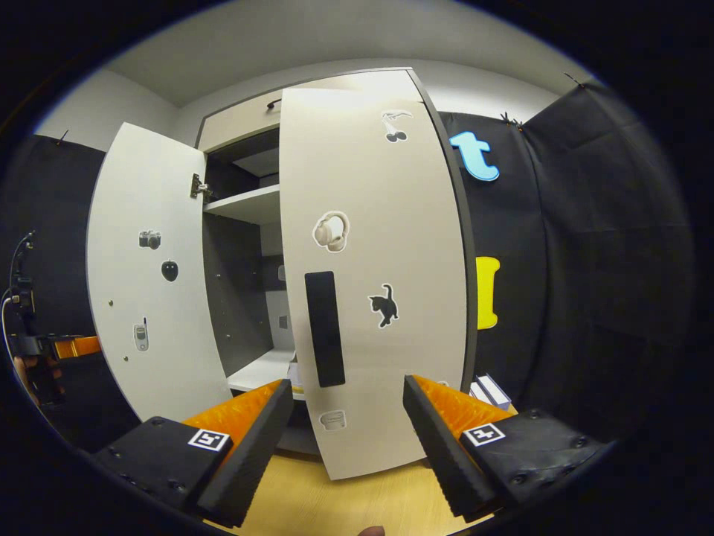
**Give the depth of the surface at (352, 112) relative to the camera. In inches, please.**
12.3

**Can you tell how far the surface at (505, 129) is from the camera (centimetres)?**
80.3

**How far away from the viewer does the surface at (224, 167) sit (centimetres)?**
48.4

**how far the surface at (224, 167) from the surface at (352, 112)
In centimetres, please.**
37.0

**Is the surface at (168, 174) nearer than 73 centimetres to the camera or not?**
yes

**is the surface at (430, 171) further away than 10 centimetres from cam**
yes

